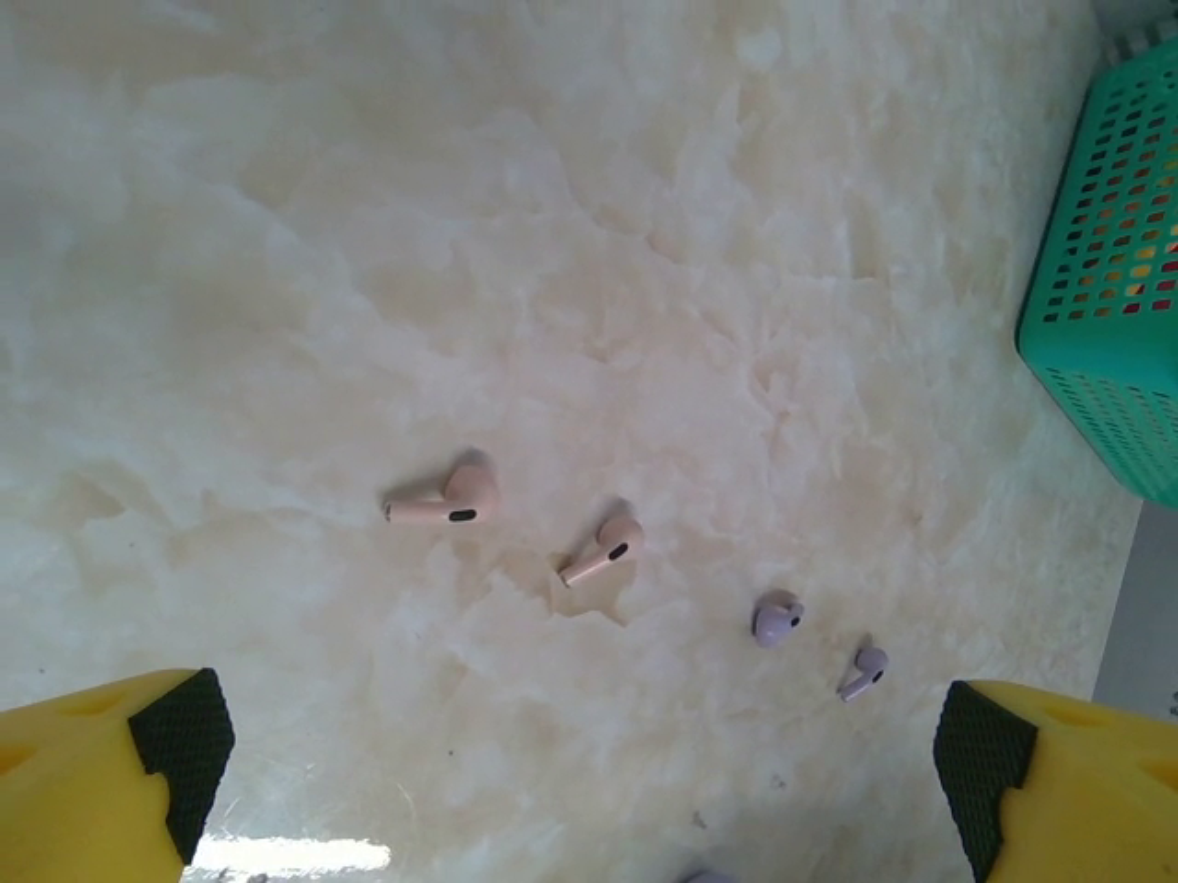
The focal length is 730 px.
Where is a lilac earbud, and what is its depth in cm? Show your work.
Pixel: (869, 661)
Edge pixels: (853, 698), (877, 648)
Apparent size = √((877 - 853)² + (698 - 648)²) = 55 px
True size ≈ 2.8 cm
Depth = focal length × true size / apparent size = 730 × 2.8 / 55 = 37.2 cm
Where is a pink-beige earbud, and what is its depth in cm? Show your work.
Pixel: (619, 538)
Edge pixels: (577, 582), (637, 522)
Apparent size = √((637 - 577)² + (582 - 522)²) = 85 px
True size ≈ 2.8 cm
Depth = focal length × true size / apparent size = 730 × 2.8 / 85 = 24.0 cm
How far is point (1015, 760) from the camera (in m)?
0.081
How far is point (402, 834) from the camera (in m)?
0.214
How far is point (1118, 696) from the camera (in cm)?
66.1
